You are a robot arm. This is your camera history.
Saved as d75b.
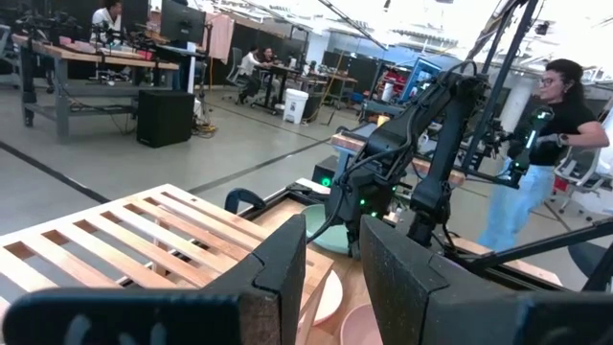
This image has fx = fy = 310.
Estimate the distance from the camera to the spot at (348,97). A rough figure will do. 5.6 m
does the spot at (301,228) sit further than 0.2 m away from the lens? no
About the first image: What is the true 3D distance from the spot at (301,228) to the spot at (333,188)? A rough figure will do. 0.5 m
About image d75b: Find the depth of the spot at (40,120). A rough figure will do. 3.4 m
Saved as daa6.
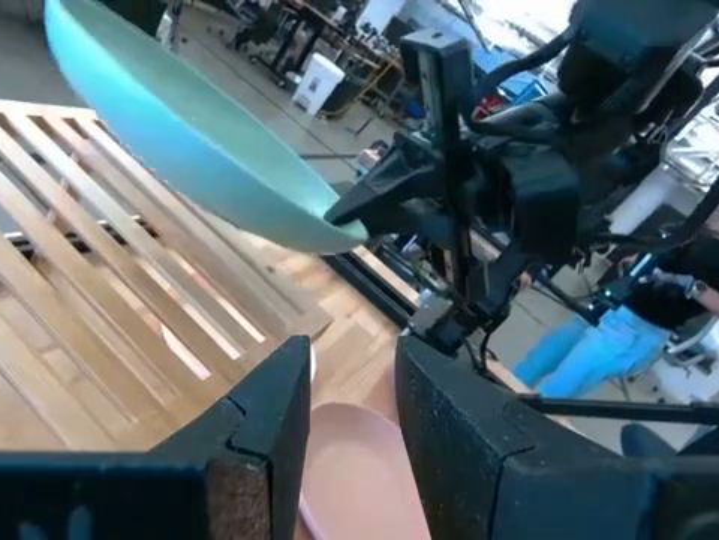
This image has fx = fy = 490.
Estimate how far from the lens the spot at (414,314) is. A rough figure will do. 0.9 m
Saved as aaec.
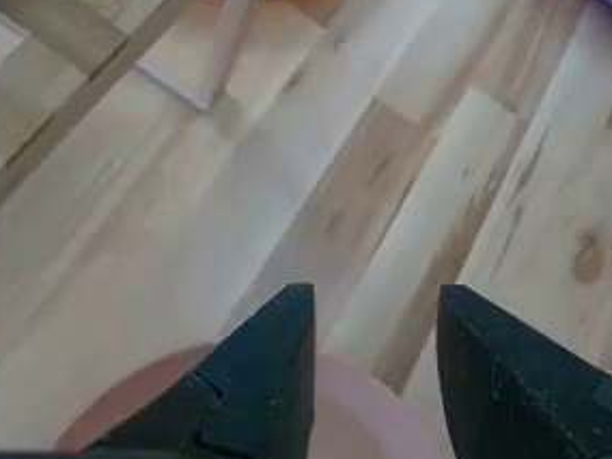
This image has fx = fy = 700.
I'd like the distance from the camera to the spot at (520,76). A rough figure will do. 0.4 m
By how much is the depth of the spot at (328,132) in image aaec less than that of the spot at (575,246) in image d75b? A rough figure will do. 1.6 m
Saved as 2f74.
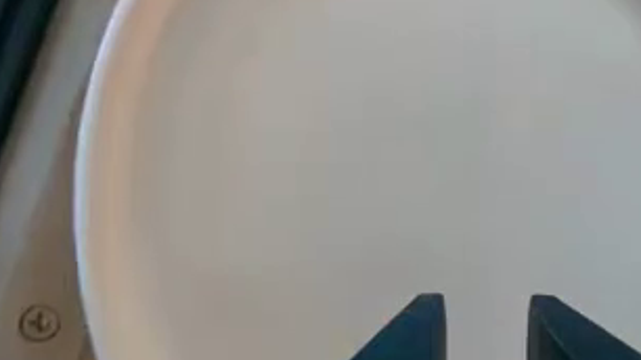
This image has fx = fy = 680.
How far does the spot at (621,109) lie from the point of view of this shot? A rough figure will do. 0.2 m
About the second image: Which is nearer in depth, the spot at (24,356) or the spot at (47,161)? the spot at (24,356)
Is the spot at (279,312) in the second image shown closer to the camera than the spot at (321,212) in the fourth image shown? no
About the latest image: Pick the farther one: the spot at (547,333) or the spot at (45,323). the spot at (45,323)
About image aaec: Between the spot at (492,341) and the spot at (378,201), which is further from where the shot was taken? the spot at (378,201)
